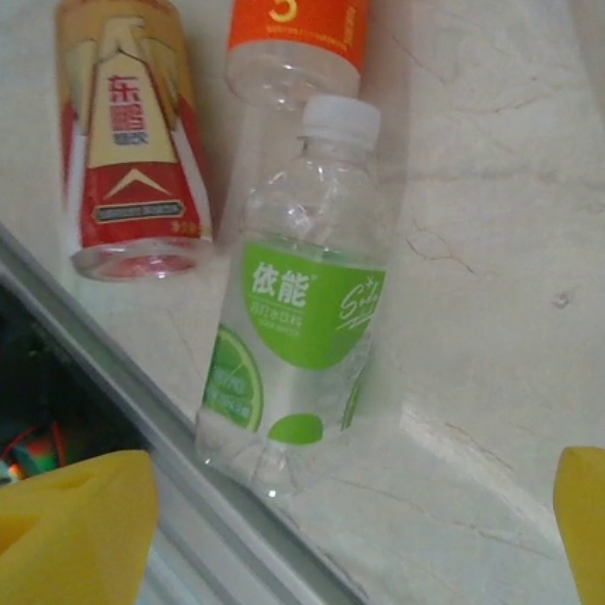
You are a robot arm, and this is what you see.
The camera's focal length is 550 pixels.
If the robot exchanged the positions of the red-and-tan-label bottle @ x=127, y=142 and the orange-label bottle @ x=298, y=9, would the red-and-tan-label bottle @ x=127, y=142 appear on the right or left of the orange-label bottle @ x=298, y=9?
right
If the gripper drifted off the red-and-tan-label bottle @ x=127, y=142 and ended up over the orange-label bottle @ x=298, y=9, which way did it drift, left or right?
right
